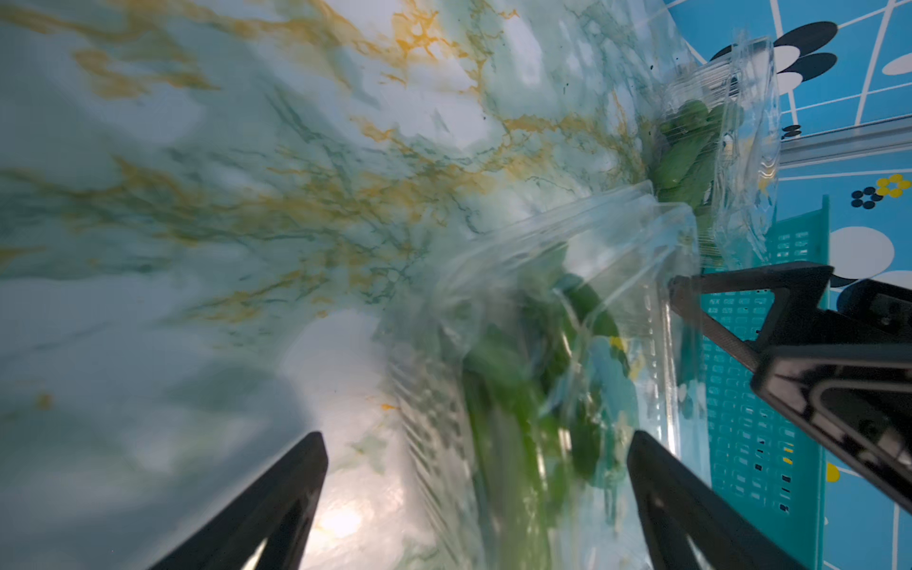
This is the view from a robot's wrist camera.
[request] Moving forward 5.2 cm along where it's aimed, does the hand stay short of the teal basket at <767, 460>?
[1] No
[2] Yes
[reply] [2]
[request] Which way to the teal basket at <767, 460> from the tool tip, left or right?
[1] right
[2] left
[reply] [1]
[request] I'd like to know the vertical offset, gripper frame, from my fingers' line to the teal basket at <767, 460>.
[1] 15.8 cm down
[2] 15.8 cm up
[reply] [1]
